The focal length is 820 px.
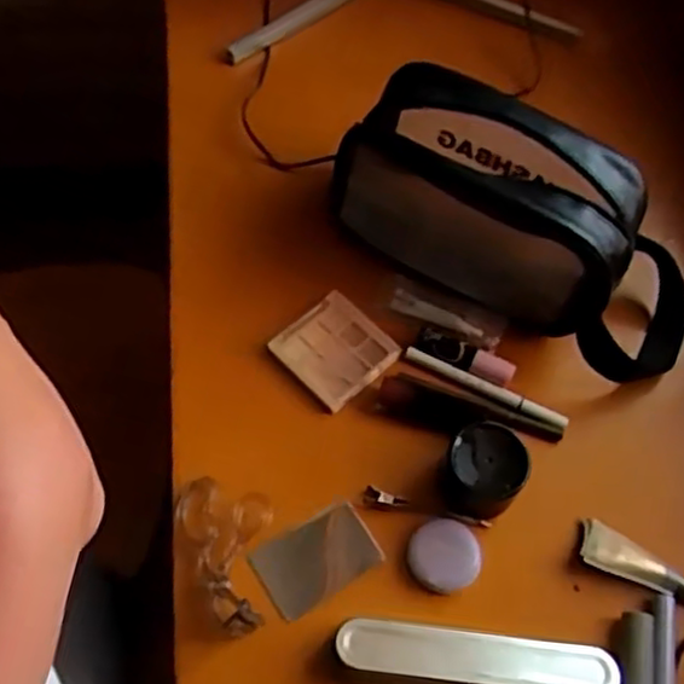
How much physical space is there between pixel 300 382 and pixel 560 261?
197mm

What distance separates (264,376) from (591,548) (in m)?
0.25

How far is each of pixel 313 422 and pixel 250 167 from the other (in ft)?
0.76

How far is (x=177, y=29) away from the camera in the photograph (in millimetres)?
720

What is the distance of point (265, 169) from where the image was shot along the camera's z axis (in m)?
0.68

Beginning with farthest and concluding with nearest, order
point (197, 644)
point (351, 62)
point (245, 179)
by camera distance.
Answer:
point (351, 62) > point (245, 179) > point (197, 644)

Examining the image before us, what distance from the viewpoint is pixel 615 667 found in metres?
0.49

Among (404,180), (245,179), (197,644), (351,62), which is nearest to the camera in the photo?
(197,644)

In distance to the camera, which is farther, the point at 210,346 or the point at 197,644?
the point at 210,346

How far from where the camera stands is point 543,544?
21.49 inches

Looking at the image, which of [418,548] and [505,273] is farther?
[505,273]

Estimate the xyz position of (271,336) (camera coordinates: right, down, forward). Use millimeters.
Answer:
(-52, -4, 598)

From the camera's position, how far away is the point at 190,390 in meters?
0.58

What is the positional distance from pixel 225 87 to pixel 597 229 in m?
0.35

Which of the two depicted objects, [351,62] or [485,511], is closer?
[485,511]

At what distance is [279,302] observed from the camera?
61.3 cm

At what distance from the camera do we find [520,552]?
54.1 cm

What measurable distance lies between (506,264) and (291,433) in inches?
7.52

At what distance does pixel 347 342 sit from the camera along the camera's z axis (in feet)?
1.99

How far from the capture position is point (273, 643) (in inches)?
19.50

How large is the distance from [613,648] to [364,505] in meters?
0.18

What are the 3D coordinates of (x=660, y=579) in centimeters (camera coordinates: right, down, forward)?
(20.4, 15.2, 52.4)

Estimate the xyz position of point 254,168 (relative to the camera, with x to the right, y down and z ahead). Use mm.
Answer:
(-73, -143, 676)
